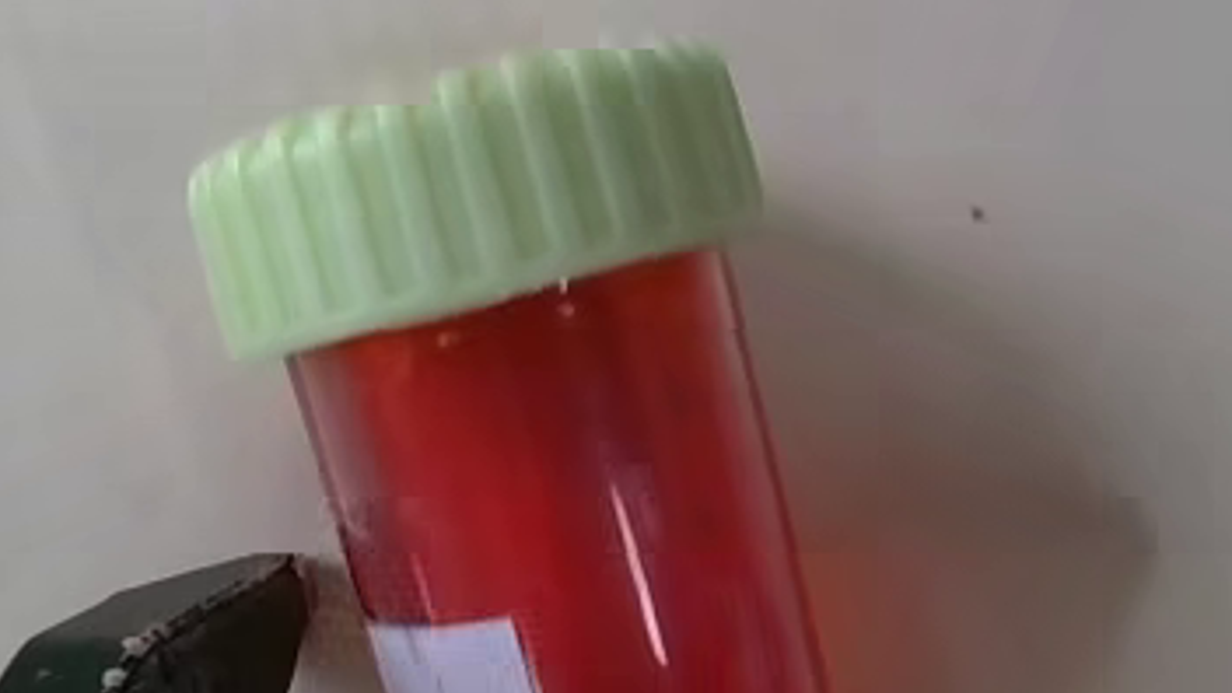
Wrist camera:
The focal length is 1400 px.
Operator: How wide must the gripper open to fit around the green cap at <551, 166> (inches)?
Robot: 0.5 in
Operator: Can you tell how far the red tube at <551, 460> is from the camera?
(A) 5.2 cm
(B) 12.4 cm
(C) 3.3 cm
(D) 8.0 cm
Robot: (D) 8.0 cm
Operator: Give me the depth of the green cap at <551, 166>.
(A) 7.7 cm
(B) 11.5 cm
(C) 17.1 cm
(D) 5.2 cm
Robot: (A) 7.7 cm
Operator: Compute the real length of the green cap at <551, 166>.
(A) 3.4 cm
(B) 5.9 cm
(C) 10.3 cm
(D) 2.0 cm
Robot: (A) 3.4 cm
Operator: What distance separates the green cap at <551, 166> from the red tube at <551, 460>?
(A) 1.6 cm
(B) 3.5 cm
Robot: (A) 1.6 cm
